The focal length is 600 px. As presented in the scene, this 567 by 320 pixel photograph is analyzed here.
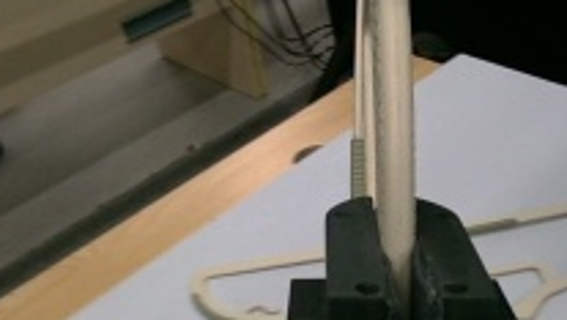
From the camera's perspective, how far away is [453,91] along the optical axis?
2.240ft

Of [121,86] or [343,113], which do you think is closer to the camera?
[343,113]

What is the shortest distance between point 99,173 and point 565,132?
1.438m

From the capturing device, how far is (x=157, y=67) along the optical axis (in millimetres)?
2272

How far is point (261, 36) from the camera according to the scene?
1.910m

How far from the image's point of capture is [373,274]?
0.081 meters

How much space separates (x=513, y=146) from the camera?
58.5 cm

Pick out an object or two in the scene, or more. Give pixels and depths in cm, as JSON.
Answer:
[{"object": "bar", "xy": [384, 77], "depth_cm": 8.9}]

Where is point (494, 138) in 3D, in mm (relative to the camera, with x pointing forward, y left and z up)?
(601, -217, 22)

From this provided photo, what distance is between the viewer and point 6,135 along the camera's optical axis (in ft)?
6.658

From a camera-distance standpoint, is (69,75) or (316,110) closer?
(316,110)

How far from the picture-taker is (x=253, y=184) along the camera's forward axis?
24.95 inches

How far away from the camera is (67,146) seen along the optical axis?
1920mm

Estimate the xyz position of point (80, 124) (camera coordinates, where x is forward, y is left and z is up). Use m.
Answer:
(2.022, 0.661, 0.112)

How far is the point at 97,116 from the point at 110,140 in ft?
0.570

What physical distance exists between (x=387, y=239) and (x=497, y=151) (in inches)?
20.89

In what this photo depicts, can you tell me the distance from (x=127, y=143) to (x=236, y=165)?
4.201ft

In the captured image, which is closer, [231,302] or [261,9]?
[231,302]
